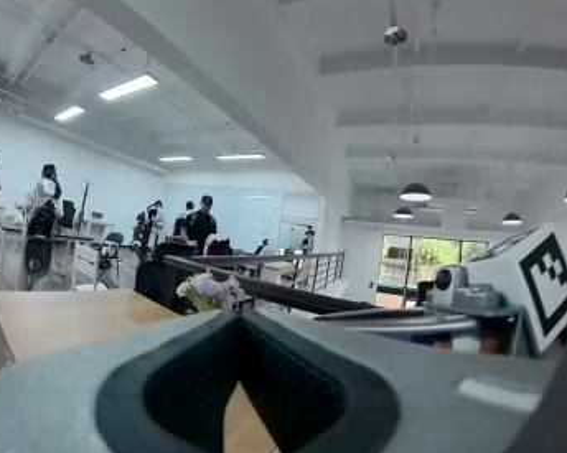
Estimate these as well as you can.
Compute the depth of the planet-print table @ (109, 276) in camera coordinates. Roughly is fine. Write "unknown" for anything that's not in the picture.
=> unknown
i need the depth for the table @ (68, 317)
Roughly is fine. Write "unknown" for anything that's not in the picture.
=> About 0.8 m
